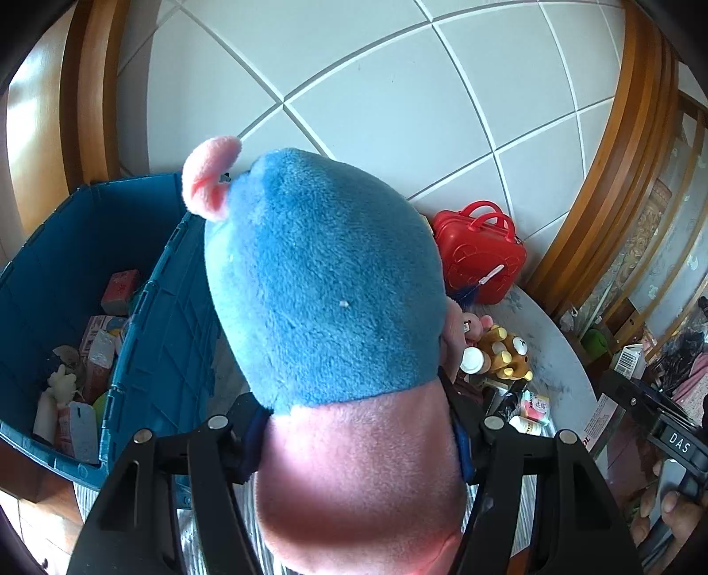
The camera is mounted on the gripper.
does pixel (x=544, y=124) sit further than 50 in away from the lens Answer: no
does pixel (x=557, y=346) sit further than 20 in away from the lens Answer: yes
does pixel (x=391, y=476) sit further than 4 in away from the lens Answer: no
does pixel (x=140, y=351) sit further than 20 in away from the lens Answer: no
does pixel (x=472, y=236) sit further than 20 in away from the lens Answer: yes
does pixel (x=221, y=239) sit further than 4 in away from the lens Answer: no
